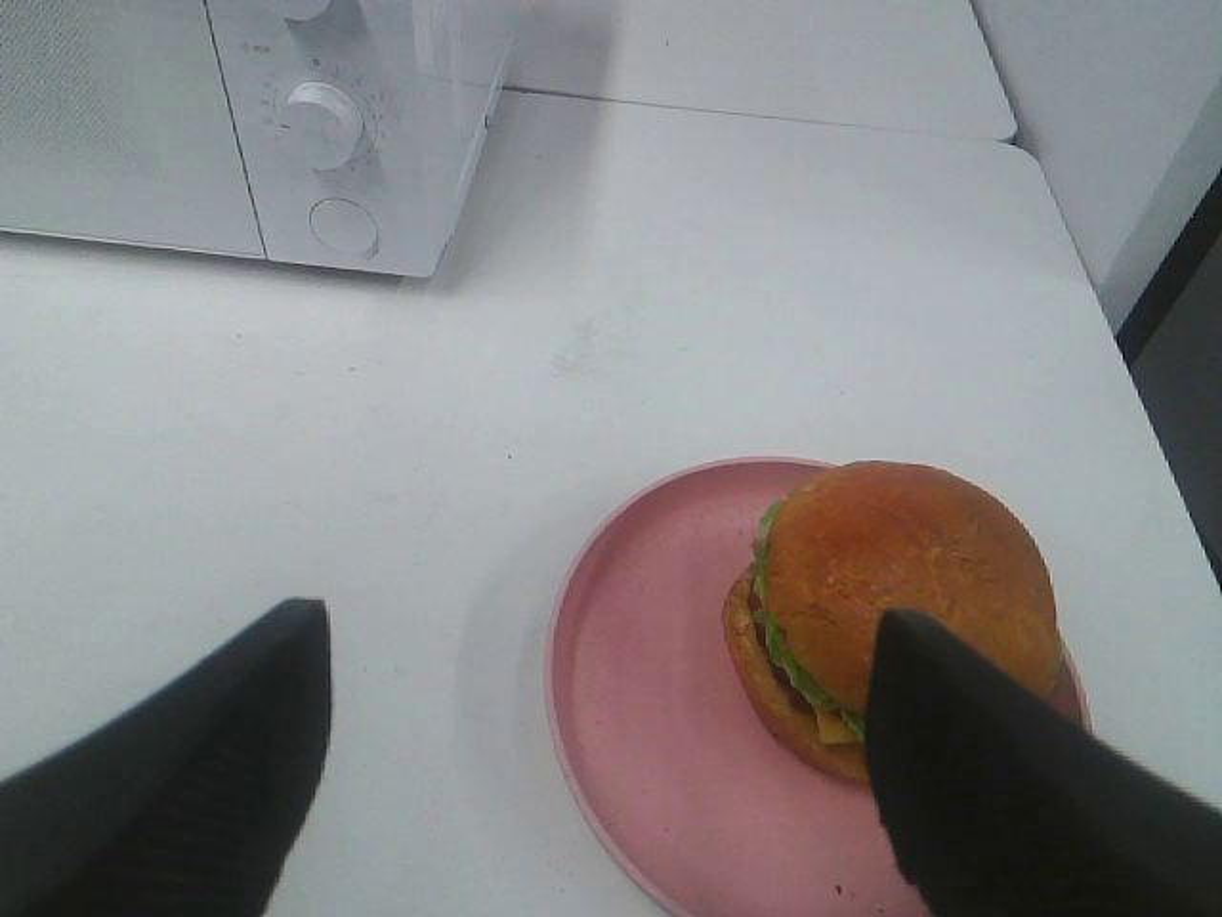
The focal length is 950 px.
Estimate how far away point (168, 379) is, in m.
0.485
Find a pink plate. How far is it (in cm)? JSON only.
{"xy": [652, 671], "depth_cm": 38.1}
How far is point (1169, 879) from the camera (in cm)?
6.8
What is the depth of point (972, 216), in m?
0.624
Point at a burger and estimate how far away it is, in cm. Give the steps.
Pixel: (898, 574)
Opposite edges: (734, 660), (1045, 565)
Apparent size = √((1045 - 734)² + (660 - 565)²) = 325 px
Physical size ≈ 11.7 cm
Distance from the camera = focal length × physical size / apparent size = 950 × 11.7 / 325 = 34.2 cm
